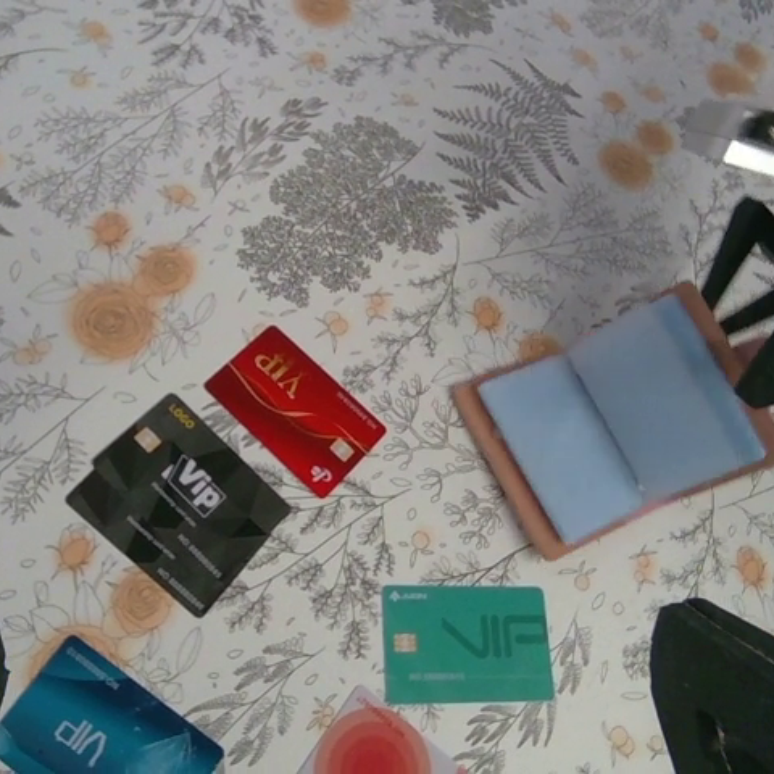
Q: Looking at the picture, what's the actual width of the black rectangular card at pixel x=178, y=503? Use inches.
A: Around 3 in.
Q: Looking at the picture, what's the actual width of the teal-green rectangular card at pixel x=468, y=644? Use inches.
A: Around 2 in.
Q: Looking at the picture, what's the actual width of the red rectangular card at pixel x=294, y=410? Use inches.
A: Around 2 in.
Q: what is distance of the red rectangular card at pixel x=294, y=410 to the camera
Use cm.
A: Around 37 cm.
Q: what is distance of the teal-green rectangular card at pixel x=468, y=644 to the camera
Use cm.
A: Around 34 cm.
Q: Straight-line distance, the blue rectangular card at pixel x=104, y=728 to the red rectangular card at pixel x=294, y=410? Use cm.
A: Around 17 cm.
